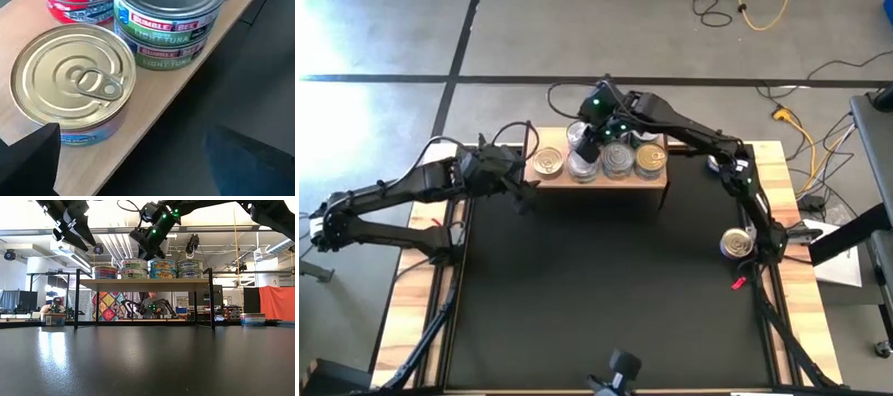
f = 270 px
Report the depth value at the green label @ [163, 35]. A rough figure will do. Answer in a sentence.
The green label @ [163, 35] sits about 0.19 metres away.
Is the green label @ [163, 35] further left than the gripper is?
No.
